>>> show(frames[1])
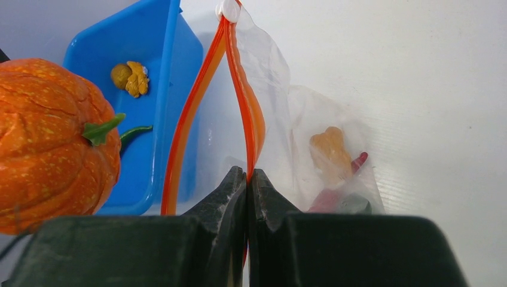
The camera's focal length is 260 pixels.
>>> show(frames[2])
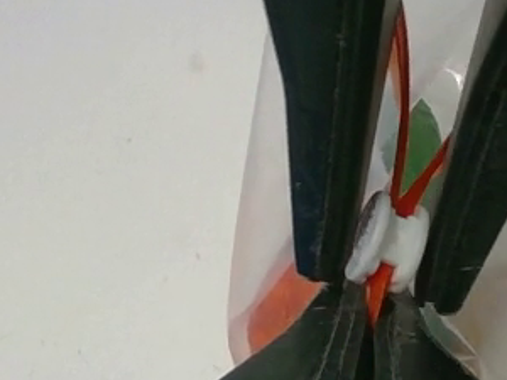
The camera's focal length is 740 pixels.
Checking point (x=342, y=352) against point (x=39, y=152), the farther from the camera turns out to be point (x=39, y=152).
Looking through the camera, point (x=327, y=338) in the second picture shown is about 10.2 centimeters away.
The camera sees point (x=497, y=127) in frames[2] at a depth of 9.7 centimeters.
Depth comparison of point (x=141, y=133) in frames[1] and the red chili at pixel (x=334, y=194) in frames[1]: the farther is point (x=141, y=133) in frames[1].
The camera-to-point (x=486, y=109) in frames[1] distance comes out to 30.0 centimeters.
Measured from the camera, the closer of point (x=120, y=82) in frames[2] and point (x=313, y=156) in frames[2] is point (x=313, y=156) in frames[2].
